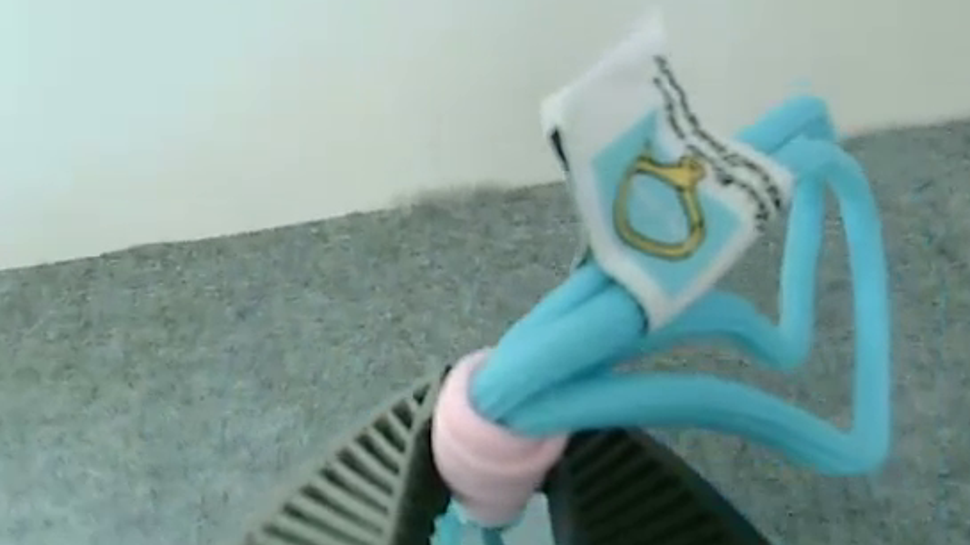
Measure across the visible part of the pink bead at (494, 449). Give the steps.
Physical span ≈ 1.9 cm
Opposite edges: (441, 387), (532, 493)
Apparent span = √((532 − 441)² + (493 − 387)²) = 140 px
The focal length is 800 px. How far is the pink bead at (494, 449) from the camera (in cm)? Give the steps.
Distance from the camera = focal length × physical span ÷ apparent span = 800 × 1.9 ÷ 140 = 10.9 cm
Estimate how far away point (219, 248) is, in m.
0.41
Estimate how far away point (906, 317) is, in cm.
36.2
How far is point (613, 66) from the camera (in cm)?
9.2
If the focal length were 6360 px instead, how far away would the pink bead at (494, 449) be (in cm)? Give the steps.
Distance from the camera = focal length × physical span ÷ apparent span = 6360 × 1.9 ÷ 140 = 86.3 cm
